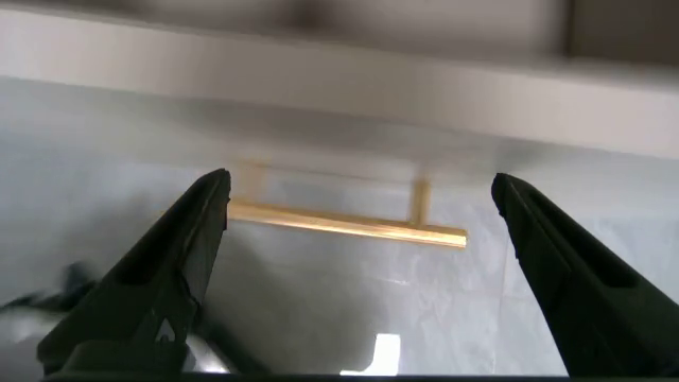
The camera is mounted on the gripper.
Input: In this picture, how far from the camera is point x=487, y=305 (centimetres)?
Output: 26.4 centimetres
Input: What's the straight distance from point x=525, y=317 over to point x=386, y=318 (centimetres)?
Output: 10.4 centimetres
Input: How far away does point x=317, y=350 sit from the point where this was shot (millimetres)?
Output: 269 millimetres
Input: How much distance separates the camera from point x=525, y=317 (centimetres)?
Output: 25.9 centimetres
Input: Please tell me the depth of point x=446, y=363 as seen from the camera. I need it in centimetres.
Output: 26.1 centimetres
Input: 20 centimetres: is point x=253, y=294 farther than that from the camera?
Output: yes
